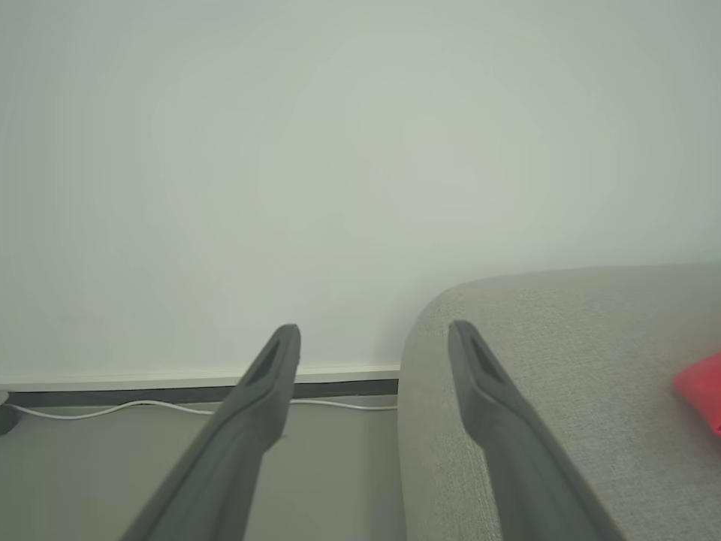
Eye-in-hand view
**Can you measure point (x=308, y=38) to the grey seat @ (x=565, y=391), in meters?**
approx. 0.443 m

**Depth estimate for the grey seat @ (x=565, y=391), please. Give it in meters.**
approx. 0.254 m

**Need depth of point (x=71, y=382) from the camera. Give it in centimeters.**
approx. 70.2 cm

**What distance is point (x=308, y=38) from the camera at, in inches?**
approx. 17.2 in

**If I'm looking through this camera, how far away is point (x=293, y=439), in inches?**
approx. 25.6 in

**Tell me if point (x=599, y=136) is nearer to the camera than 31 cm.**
no

